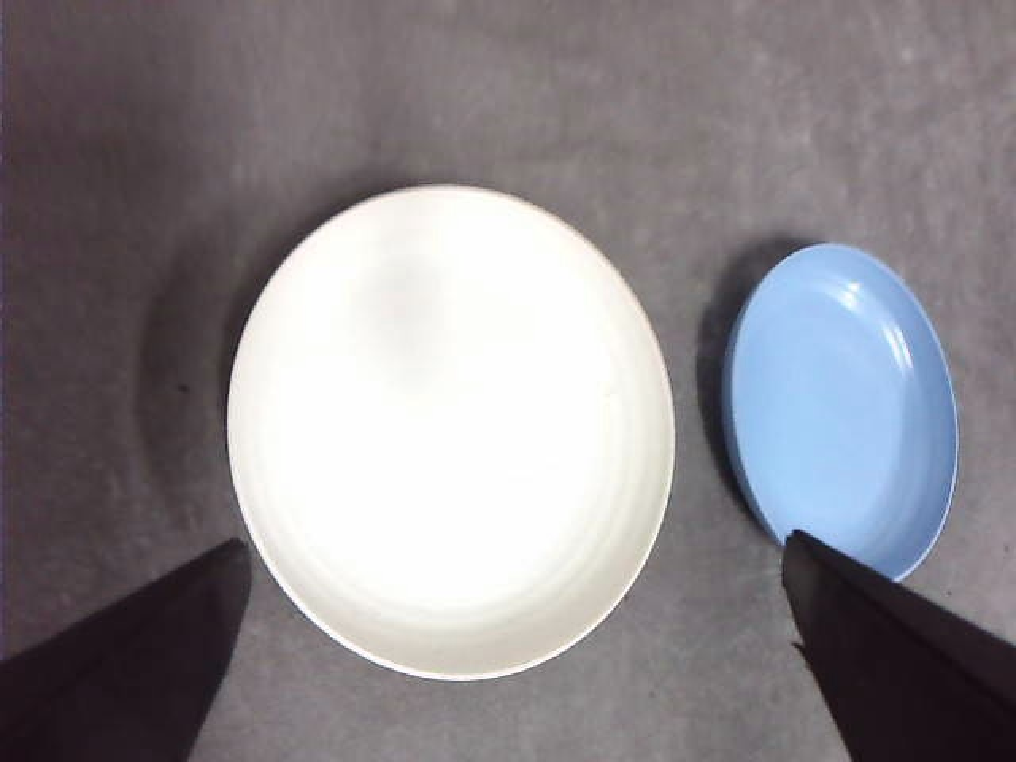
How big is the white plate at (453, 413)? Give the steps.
Physical span ≈ 20.2 cm
Edges: (451, 186), (451, 678)
Apparent span = 678 − 186 = 492 px
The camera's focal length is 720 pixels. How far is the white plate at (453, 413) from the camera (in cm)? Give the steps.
Depth = focal length × physical span ÷ apparent span = 720 × 20.2 ÷ 492 = 29.6 cm
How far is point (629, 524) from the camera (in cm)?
34.3
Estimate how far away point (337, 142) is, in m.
0.313
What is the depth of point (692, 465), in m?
0.387
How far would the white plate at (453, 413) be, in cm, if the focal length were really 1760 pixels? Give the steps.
Depth = focal length × physical span ÷ apparent span = 1760 × 20.2 ÷ 492 = 72.3 cm
